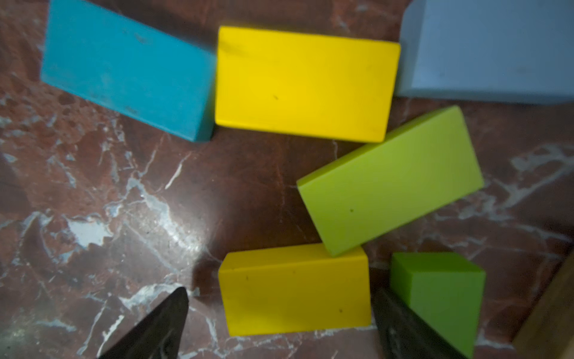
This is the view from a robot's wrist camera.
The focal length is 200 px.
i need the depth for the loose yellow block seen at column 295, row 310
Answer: 8.4 cm
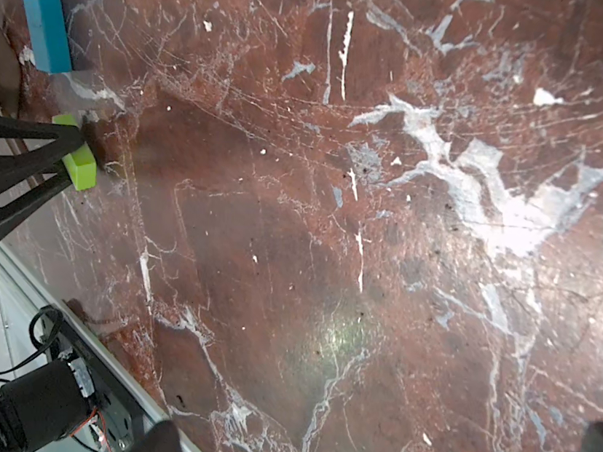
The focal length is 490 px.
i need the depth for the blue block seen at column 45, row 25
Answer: 36.1 cm
